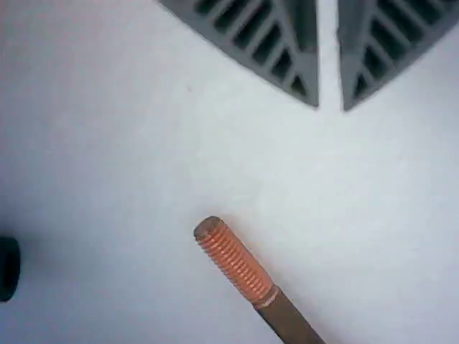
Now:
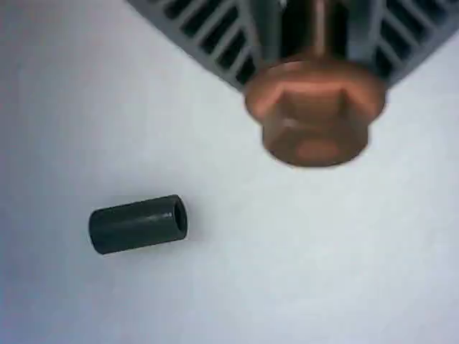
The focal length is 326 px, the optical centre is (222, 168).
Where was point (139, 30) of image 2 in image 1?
[212, 56]
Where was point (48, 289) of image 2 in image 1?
out of view
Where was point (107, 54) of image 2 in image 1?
[172, 76]
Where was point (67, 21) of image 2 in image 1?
[132, 42]
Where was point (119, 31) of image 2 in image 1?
[189, 56]
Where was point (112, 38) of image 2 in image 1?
[180, 61]
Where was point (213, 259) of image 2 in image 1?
out of view
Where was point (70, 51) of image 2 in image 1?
[129, 70]
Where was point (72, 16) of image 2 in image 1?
[138, 38]
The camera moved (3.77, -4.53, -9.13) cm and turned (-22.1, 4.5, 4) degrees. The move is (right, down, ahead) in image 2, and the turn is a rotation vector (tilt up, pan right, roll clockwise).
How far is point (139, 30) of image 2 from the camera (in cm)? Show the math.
Same point in image 1: (212, 56)
Lens distortion: small
With the camera's turn undone = (212, 56) rotated by (22.1, -4.5, -4) degrees = (165, -115)
Shift in y = -115 - 30 = -145 px
Pixels from centre = -115 - 168 = -283 px
Depth = (focal length · move down - pixels from centre · move ahead) / shift = (326 · (-4.53) - (-283) · (-9.13)) / (-145) = (-1476.78 - 2583.79) / (-145) = -4060.57 / (-145) = 28.0 cm
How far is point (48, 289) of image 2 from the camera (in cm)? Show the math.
Same point in image 1: out of view, so can't triangulate
Depth ≈ 25.4 cm
